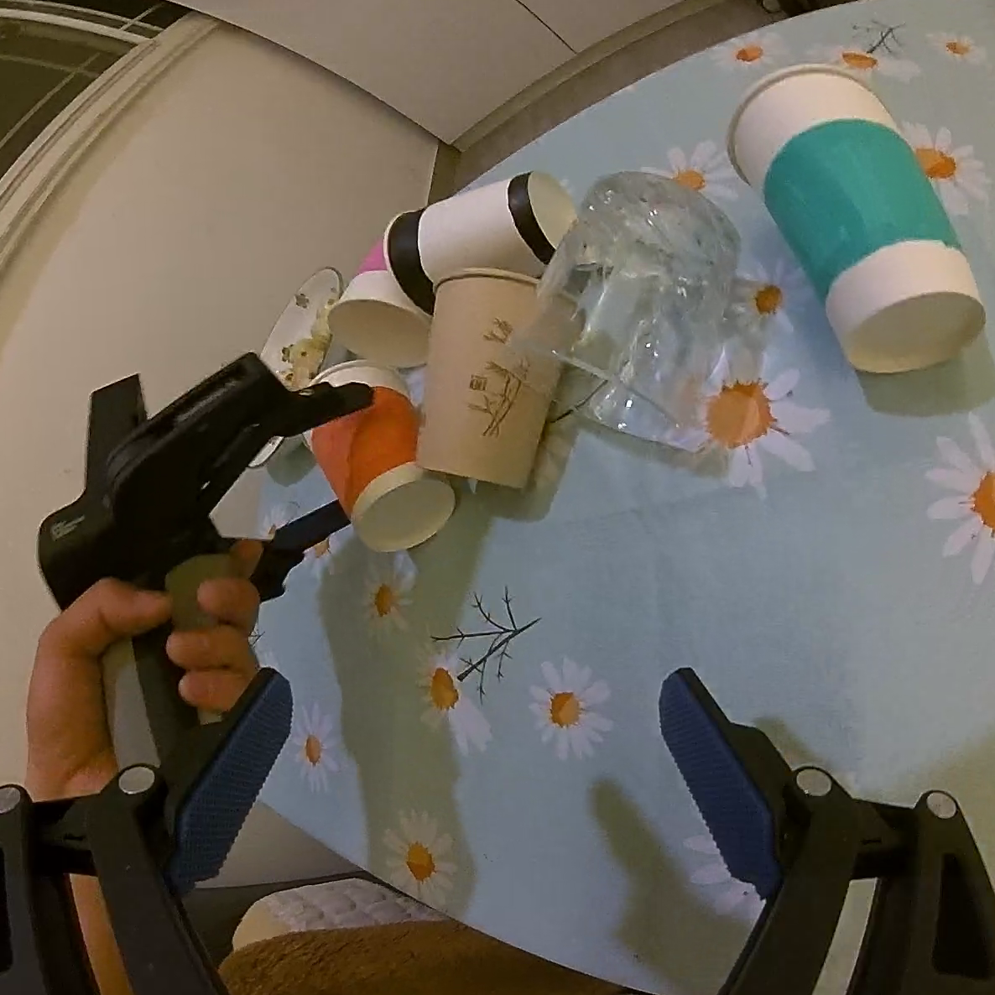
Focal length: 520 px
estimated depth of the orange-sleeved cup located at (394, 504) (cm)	24.7
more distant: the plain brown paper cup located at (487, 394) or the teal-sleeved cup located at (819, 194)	plain brown paper cup
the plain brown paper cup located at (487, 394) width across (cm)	5.5
